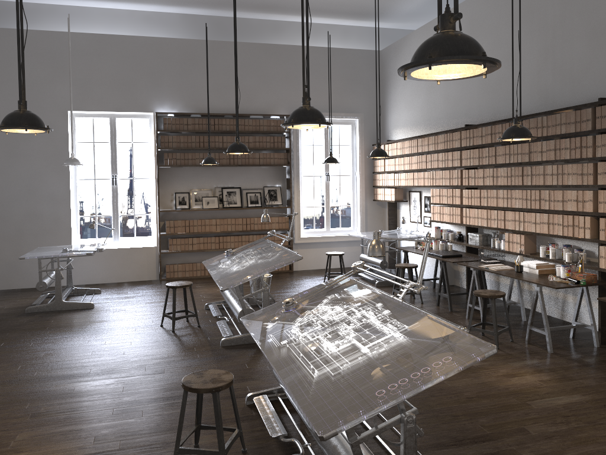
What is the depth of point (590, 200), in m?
5.343
